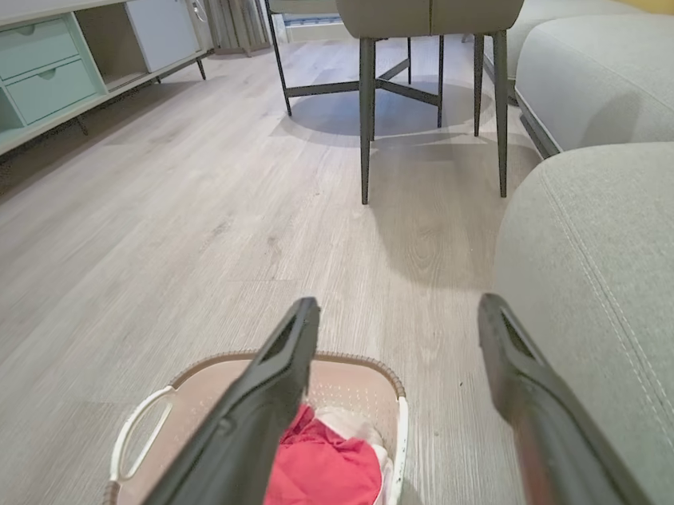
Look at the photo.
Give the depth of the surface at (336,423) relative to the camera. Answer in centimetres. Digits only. 52.8
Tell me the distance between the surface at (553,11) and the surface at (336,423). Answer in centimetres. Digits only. 169.1
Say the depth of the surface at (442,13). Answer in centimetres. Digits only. 81.5
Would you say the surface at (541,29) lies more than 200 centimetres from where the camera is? No.
